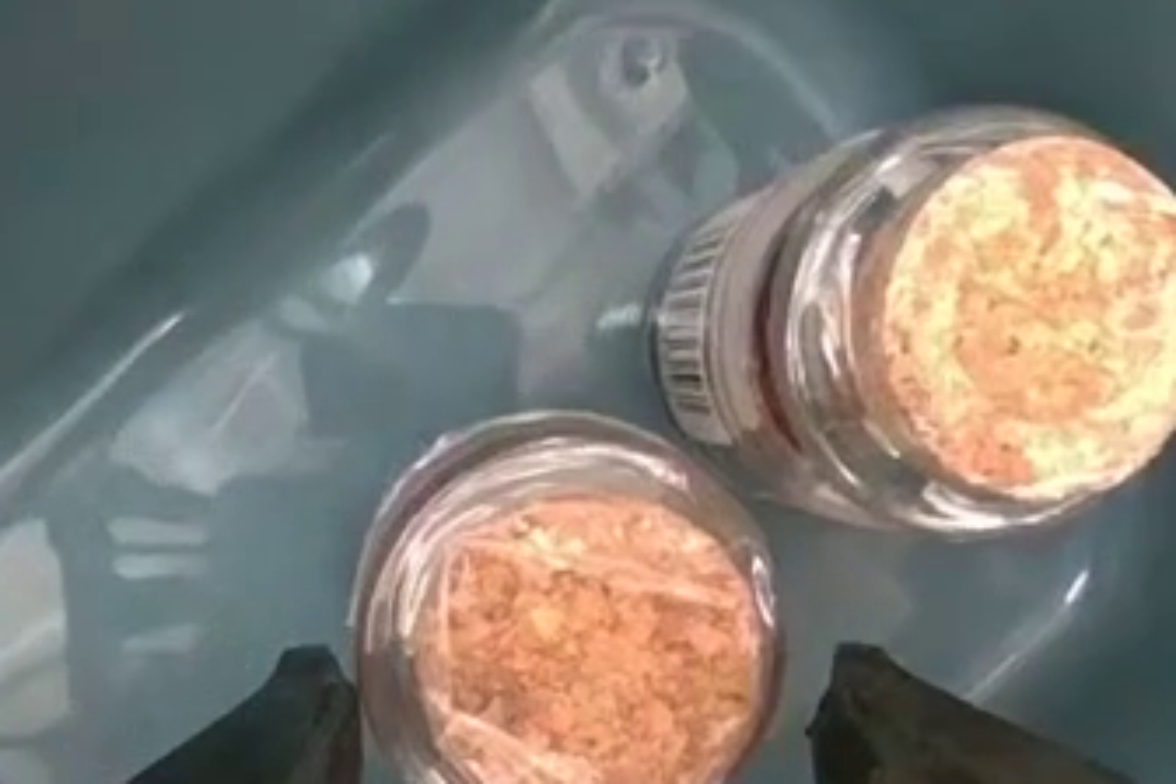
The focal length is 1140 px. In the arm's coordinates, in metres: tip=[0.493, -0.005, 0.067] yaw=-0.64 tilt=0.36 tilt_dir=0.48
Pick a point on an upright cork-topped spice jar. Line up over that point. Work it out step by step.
Upright cork-topped spice jar: pixel (565, 621)
Where the gripper would land: (584, 708)
Error right in the image: about -0.006 m
Error up in the image: about 0.010 m
Image right, in the arm's axes = (cos(yaw), sin(yaw)) = (cos(-0.64), sin(-0.64)) = (0.802, -0.597)
Image up, in the arm's axes = (-sin(yaw), cos(yaw)) = (0.597, 0.802)
Move = error right * image right + error up * image up = -0.006 * (0.802, -0.597) + 0.010 * (0.597, 0.802) = (0.001, 0.012) m
New position = tip + move = (0.493, -0.005) + (0.001, 0.012) = (0.494, 0.007) m
Distance to move = sqrt(0.001^2 + 0.012^2) = 0.012 m
Lined up to begin with (within 0.02 m)? 0.012 < 0.02, so yes
